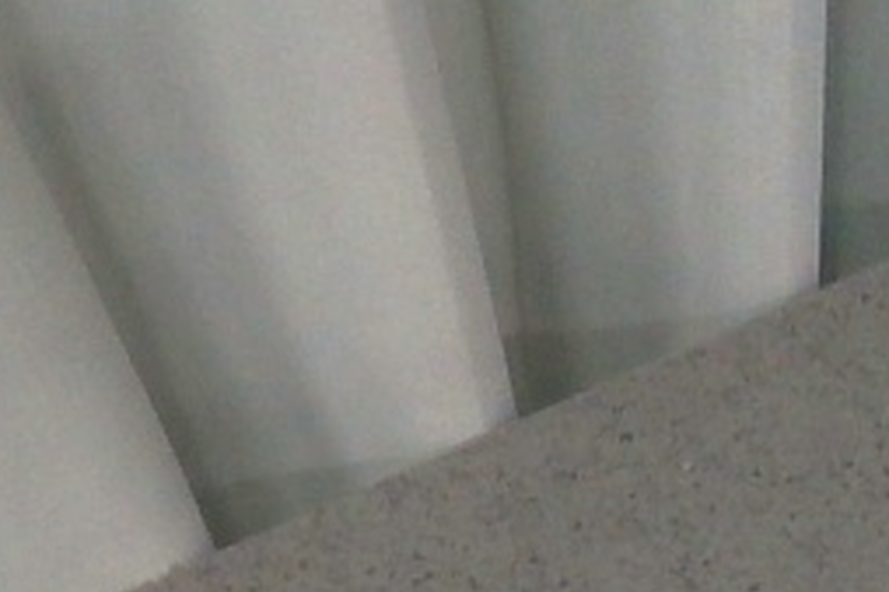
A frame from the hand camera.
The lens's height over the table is 33.1 centimeters.
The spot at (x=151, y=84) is 13.3 centimeters above the table.
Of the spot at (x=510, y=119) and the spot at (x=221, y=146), the spot at (x=510, y=119) is lower.
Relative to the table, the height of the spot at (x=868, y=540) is 0.0 centimeters.
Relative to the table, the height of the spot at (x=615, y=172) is 3.9 centimeters.
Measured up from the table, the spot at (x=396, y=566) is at 0.0 centimeters.
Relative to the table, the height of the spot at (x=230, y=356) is 3.1 centimeters.
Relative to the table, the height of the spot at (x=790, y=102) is 6.9 centimeters.
